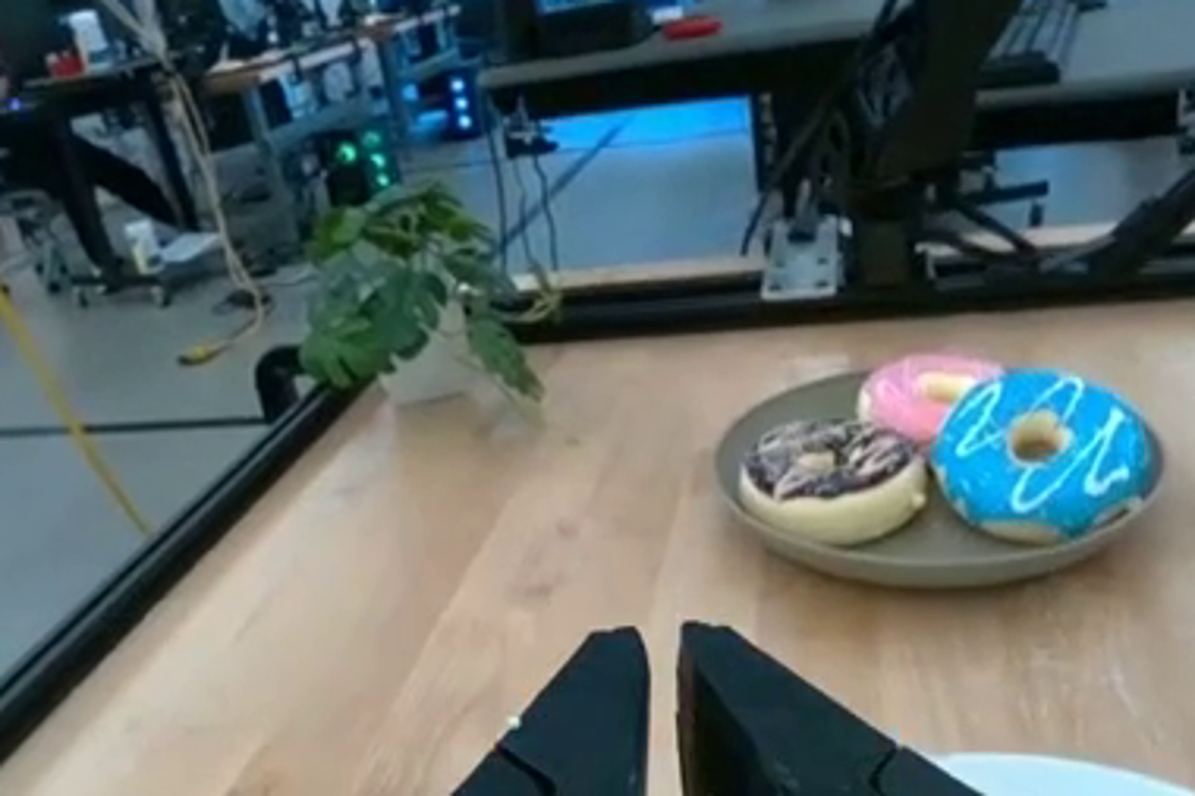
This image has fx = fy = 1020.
> Listing the blue-iced donut at 1039,451 and the white donut at 831,482 by position from left to right, someone accidentally reversed the order. Which ended up first, the blue-iced donut at 1039,451 or the white donut at 831,482?
the blue-iced donut
> Which horizontal direction in the camera image points from the blue-iced donut at 1039,451 toward the white donut at 831,482: right or left?
left
> Suppose a sheet of paper hides the photo's right half. Would most of the grey plate at 935,555 be hidden?
yes
